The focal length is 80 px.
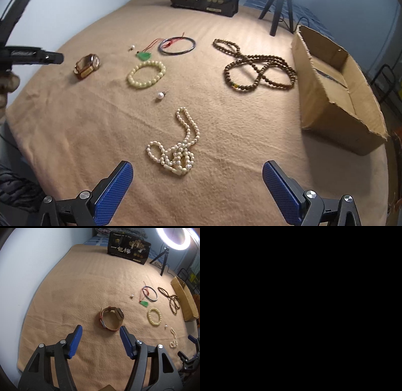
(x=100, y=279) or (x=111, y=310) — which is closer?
(x=111, y=310)

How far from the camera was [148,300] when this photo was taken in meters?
0.223

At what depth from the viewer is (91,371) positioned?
0.410 ft

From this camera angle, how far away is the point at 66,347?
6.7 centimetres

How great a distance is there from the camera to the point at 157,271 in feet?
1.133

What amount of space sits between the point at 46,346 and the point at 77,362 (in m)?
0.105

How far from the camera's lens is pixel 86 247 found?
400mm

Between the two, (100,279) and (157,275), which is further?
(157,275)

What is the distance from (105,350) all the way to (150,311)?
17.5 cm

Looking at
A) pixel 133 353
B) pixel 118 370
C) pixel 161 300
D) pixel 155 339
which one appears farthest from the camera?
pixel 161 300

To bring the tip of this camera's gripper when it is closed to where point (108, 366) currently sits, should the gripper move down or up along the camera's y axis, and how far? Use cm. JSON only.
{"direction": "down", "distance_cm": 9.6}

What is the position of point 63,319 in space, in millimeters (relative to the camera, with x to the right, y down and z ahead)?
(-92, 31, 177)

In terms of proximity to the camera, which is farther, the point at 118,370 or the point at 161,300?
the point at 161,300

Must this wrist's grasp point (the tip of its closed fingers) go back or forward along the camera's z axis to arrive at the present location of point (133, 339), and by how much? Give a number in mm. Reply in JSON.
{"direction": "back", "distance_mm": 53}

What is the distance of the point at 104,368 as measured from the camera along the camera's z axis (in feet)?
0.427

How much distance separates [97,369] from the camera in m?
0.128

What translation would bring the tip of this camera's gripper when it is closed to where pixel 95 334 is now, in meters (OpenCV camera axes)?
(-0.010, 0.027, 0.037)

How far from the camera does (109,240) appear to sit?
0.976 feet

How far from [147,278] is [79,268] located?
0.303 metres

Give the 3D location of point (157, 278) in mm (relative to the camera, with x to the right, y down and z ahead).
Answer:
(305, -156, 306)

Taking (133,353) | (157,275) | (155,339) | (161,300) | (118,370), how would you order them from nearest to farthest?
(133,353), (118,370), (155,339), (161,300), (157,275)

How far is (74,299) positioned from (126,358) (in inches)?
7.93

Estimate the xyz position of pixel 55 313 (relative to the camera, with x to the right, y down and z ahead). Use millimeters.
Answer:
(-119, 18, 182)

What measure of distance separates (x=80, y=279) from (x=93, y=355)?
227 millimetres

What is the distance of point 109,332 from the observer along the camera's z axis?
6.78 inches

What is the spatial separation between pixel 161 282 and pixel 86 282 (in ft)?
1.215

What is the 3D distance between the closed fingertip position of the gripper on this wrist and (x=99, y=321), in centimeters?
5.2
